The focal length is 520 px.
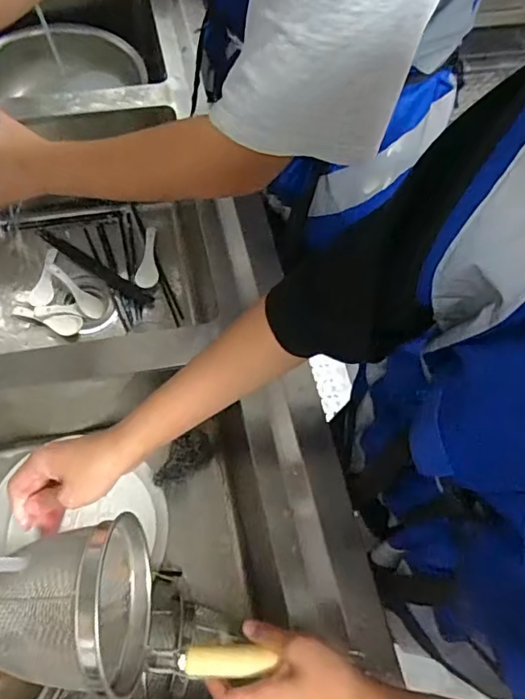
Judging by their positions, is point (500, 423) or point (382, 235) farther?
point (382, 235)

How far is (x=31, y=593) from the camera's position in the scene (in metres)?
0.395

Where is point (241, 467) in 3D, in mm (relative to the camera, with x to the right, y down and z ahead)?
(-40, 180, 830)

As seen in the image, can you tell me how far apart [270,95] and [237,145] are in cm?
4.8

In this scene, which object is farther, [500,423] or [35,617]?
[35,617]

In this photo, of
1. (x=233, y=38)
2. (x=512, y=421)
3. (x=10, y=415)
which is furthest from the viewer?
(x=10, y=415)

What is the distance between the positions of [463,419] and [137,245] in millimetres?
782

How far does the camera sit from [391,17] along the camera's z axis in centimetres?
36.4

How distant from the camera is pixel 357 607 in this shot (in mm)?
545

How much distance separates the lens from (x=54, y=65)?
3.214ft

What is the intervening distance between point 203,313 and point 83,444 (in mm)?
457

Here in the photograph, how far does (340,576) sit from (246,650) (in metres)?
0.130

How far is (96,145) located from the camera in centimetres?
46.8

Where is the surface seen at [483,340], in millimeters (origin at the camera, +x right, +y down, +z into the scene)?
(116, -7, 299)

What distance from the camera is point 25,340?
0.866m

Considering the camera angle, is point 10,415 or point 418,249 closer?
point 418,249

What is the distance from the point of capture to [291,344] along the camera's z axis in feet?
1.390

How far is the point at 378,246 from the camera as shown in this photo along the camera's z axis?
370 mm

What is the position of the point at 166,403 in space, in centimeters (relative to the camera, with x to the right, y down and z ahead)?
(-8.4, 4.4, 43.5)

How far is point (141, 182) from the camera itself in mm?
470

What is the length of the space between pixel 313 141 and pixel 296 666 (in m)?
0.434

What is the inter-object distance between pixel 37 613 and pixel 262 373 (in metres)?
0.252

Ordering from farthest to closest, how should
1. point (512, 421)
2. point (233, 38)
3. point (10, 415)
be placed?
1. point (10, 415)
2. point (233, 38)
3. point (512, 421)
